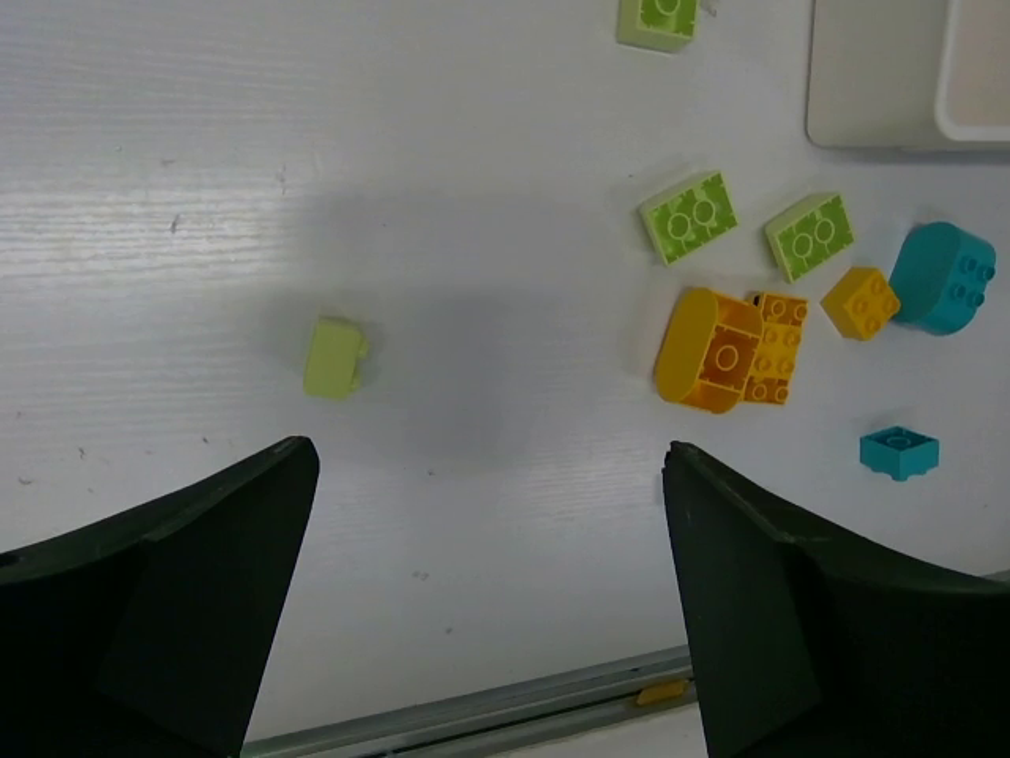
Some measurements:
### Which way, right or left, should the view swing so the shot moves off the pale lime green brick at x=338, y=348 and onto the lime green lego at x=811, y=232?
Right.

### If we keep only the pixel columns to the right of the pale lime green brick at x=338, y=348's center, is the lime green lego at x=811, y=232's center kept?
Yes.

